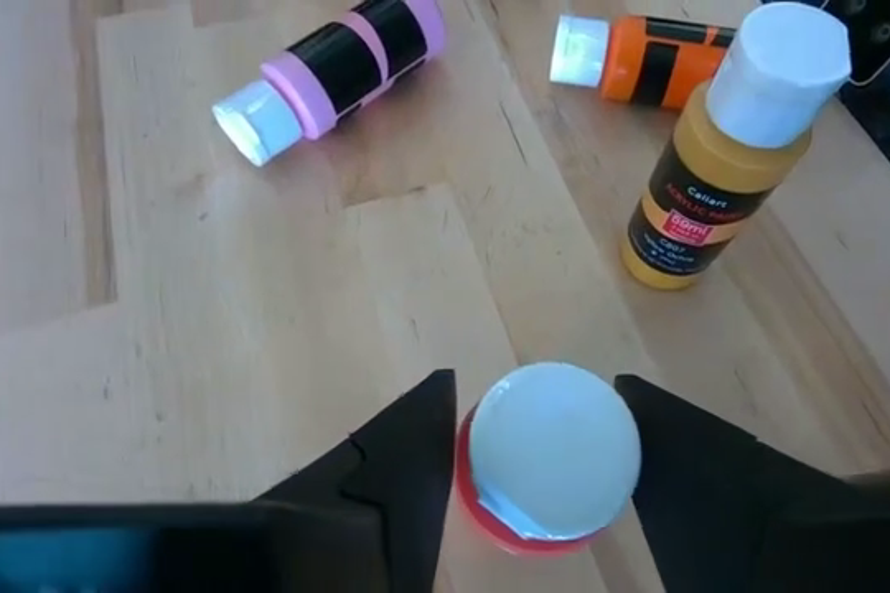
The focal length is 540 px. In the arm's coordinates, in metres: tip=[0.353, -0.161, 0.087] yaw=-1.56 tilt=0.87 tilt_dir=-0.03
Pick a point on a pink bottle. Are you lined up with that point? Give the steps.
Pink bottle: at (335, 73)
Spot straight below the gripper: (536, 394)
Error right in the image ≈ -0.067 m
Error up in the image ≈ 0.141 m
Image right, in the arm's axes = (cos(yaw), sin(yaw)) = (cos(-1.56), sin(-1.56)) = (0.011, -1.000)
Image up, in the arm's axes = (-sin(yaw), cos(yaw)) = (1.000, 0.011)
Move = error right × image right + error up × image up = -0.067 × (0.011, -1.000) + 0.141 × (1.000, 0.011) = (0.140, 0.069) m
Goal = tip + move = (0.353, -0.161) + (0.140, 0.069) = (0.493, -0.092) m
Length of the move = √(0.140² + 0.069²) = 0.156 m
Lined up (within 0.02 m)? 0.156 ≥ 0.02, so no
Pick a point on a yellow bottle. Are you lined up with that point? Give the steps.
Yellow bottle: at (724, 182)
Spot straight below the gripper: (536, 394)
Error right in the image ≈ 0.054 m
Error up in the image ≈ 0.061 m
Image right, in the arm's axes = (cos(yaw), sin(yaw)) = (cos(-1.56), sin(-1.56)) = (0.011, -1.000)
Image up, in the arm's axes = (-sin(yaw), cos(yaw)) = (1.000, 0.011)
Move = error right × image right + error up × image up = 0.054 × (0.011, -1.000) + 0.061 × (1.000, 0.011) = (0.062, -0.053) m
Goal = tip + move = (0.353, -0.161) + (0.062, -0.053) = (0.415, -0.214) m
Length of the move = √(0.062² + (-0.053)²) = 0.082 m
Lined up (within 0.02 m)? 0.082 ≥ 0.02, so no
